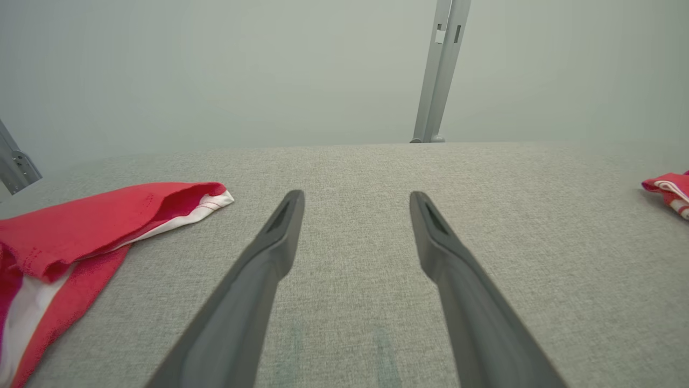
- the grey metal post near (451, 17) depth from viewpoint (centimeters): 55
